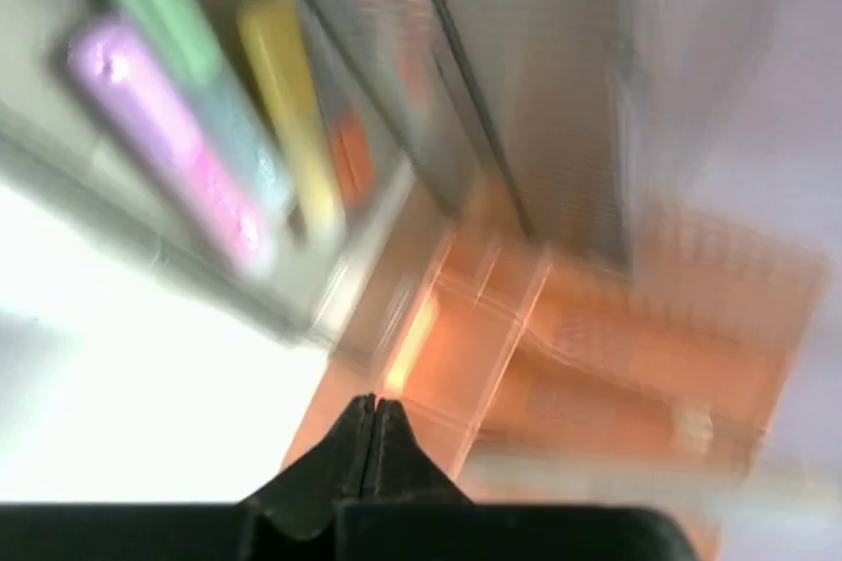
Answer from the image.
Is the gap between the fingertips and the yellow highlighter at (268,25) smaller than 300 mm?
yes
